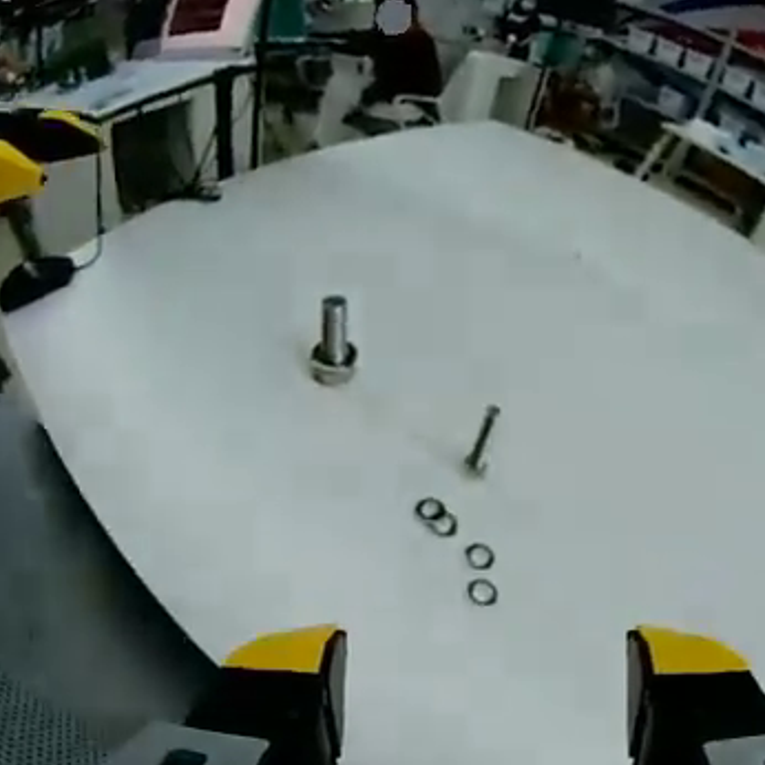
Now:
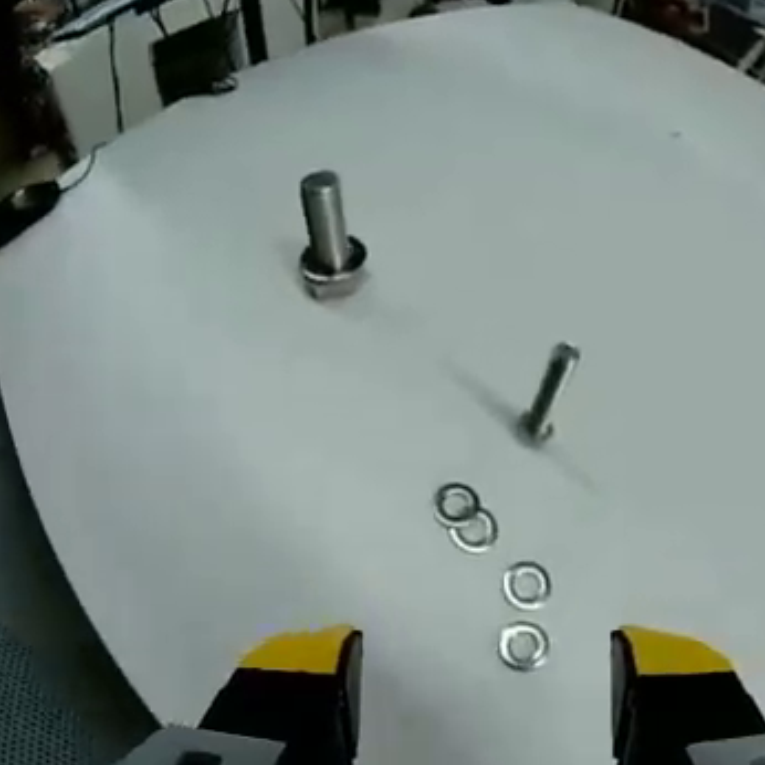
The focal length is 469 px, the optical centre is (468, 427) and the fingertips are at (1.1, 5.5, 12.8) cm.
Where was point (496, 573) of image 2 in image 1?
[458, 551]
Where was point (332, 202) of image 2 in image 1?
[341, 317]
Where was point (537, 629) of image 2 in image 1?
[489, 583]
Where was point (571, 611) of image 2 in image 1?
[517, 579]
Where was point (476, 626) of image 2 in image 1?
[449, 582]
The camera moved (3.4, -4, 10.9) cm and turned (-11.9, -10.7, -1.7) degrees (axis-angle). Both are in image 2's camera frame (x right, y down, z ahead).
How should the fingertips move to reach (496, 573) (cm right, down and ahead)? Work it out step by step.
Match in image 1: (458, 551)
Lens distortion: small
Corrected for the turn = (458, 551) rotated by (11.9, 10.7, 1.7) degrees = (543, 452)
Shift in y = 452 - 573 = -121 px
Pixels from centre = 452 - 427 = 25 px
Depth = (focal length * move down - pixels from centre * move ahead) / shift = (469 * (-4) - 25 * 10.9) / (-121) = (-1876 - 272.5) / (-121) = -2148.5 / (-121) = 17.8 cm
Right of the camera ~ 1.1 cm
Down from the camera ~ 5.7 cm
Offset = (right, down, depth) - fingertips = (1.1, 5.7, 17.8) - (1.1, 5.5, 12.8) = (0.0, 0.2, 5.0) cm
Between the fingers? no
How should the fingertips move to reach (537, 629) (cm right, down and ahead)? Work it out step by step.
Match in image 1: (489, 583)
Lens distortion: significant, but it mostly cancels in the depth
Corrected for the turn = (489, 583) rotated by (11.9, 10.7, 1.7) degrees = (573, 484)
Shift in y = 484 - 629 = -145 px
Pixels from centre = 484 - 427 = 57 px
Depth = (focal length * move down - pixels from centre * move ahead) / shift = (469 * (-4) - 57 * 10.9) / (-145) = (-1876 - 621.3) / (-145) = -2497.3 / (-145) = 17.2 cm
Right of the camera ~ 2.7 cm
Down from the camera ~ 8.0 cm
Offset = (right, down, depth) - fingertips = (2.7, 8.0, 17.2) - (1.1, 5.5, 12.8) = (1.6, 2.5, 4.4) cm
Between the fingers? no
